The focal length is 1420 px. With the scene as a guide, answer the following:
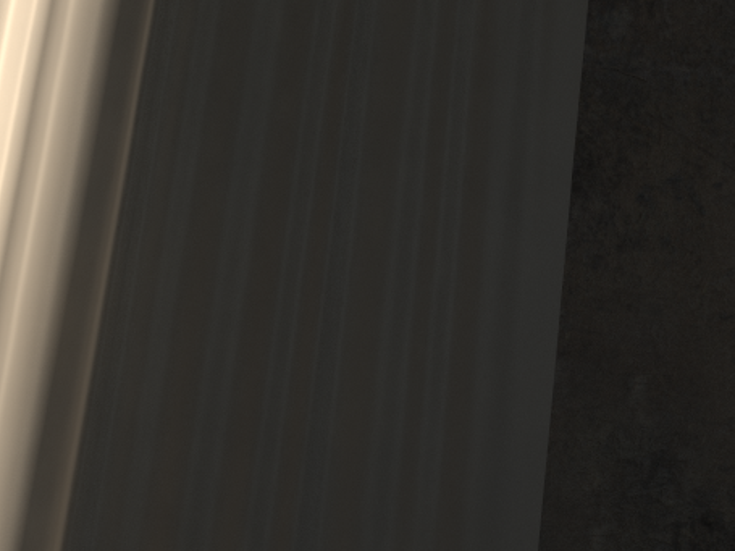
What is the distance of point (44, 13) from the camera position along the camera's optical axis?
18.2 feet

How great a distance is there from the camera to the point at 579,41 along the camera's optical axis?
5.59 m

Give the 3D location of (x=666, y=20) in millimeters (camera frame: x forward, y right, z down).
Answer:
(5801, 1214, -1033)

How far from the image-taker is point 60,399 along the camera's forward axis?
508 cm

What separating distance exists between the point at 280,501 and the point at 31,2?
2.09m

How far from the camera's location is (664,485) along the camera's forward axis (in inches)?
204

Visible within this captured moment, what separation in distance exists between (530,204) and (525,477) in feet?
3.43

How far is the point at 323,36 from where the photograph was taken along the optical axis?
18.1 ft

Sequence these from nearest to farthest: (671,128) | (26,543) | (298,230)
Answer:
(26,543) → (298,230) → (671,128)

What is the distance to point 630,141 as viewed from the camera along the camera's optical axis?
221 inches

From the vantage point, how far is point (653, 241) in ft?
18.0

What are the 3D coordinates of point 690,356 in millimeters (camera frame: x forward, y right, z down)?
(5351, 1235, 304)

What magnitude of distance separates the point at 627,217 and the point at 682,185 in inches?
10.6

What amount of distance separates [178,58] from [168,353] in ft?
3.70

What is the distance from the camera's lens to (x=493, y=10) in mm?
5587

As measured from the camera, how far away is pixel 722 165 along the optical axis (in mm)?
5605

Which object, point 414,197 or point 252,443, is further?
point 414,197

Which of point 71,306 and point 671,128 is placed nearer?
point 71,306

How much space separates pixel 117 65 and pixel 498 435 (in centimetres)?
196

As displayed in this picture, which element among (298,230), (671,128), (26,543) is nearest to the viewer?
(26,543)

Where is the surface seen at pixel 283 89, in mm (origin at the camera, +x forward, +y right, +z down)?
(5465, -302, -681)

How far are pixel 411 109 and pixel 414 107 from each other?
15 mm
